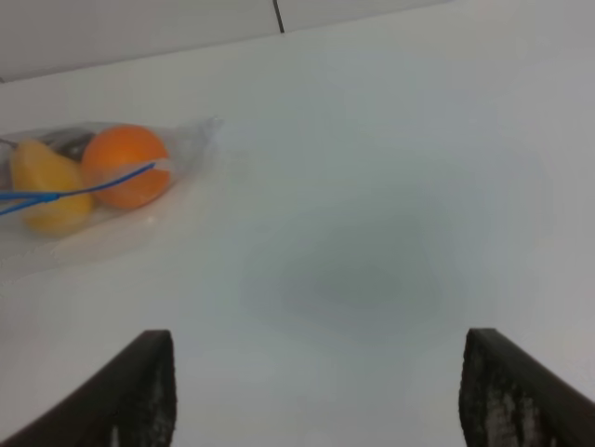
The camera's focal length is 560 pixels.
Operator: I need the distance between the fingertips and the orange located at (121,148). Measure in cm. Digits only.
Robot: 41.9
